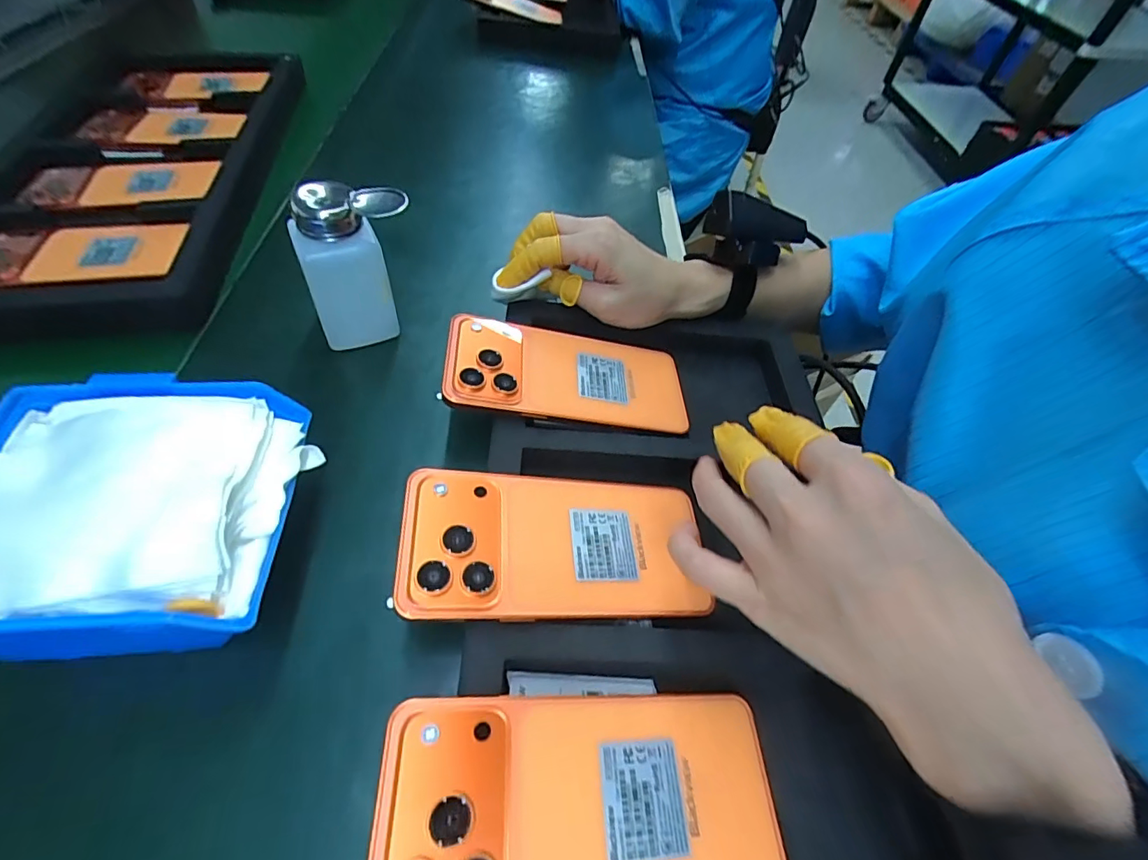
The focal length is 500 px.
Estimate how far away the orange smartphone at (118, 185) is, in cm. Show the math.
Edge pixels: (22, 190), (215, 180)
Physical span parallel to the image plane ≈ 17.0 cm
Span in the image = √((215 − 22)² + (190 − 180)²) = 193 px
Distance from the camera = focal length × physical span ÷ span in the image = 500 × 17.0 ÷ 193 = 44.0 cm
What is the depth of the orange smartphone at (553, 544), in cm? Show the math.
Edge pixels: (391, 600), (714, 600)
Physical span parallel to the image plane ≈ 16.9 cm
Span in the image = 714 − 391 = 323 px
Distance from the camera = focal length × physical span ÷ span in the image = 500 × 16.9 ÷ 323 = 26.2 cm
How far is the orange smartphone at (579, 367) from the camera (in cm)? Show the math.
Edge pixels: (445, 357), (682, 394)
Physical span parallel to the image plane ≈ 16.0 cm
Span in the image = √((682 − 445)² + (394 − 357)²) = 240 px
Distance from the camera = focal length × physical span ÷ span in the image = 500 × 16.0 ÷ 240 = 33.3 cm
